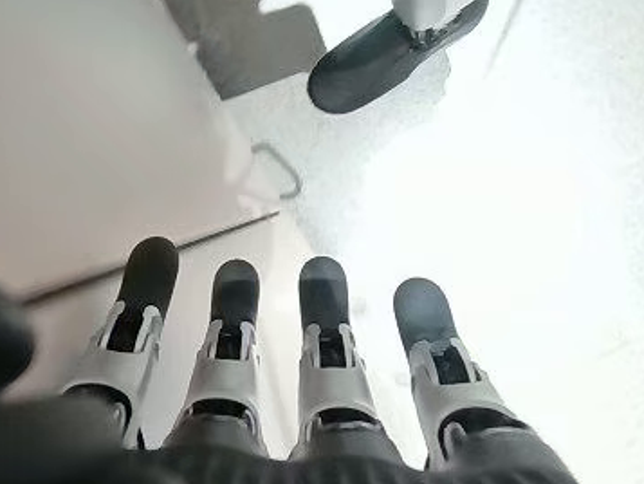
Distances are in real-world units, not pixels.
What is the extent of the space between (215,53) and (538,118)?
339 mm

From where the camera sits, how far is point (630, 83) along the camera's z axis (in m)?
0.590

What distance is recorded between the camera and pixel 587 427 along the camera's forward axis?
60.9 cm

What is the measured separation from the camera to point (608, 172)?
598 millimetres

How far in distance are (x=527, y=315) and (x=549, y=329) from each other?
0.087ft

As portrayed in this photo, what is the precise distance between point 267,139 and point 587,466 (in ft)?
1.606

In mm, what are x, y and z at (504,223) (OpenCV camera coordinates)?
(187, -18, 606)

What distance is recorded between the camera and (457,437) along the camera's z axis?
91 mm

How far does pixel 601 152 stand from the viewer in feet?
1.958

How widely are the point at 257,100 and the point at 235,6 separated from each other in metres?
0.098

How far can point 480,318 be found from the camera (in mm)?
612

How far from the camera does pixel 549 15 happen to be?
0.588m

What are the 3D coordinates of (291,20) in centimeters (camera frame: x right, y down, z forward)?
(-3.5, -23.0, 58.6)

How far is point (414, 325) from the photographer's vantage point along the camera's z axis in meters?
0.127

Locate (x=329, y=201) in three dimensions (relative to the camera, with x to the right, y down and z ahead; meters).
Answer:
(0.006, -0.045, 0.610)

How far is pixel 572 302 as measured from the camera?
609mm
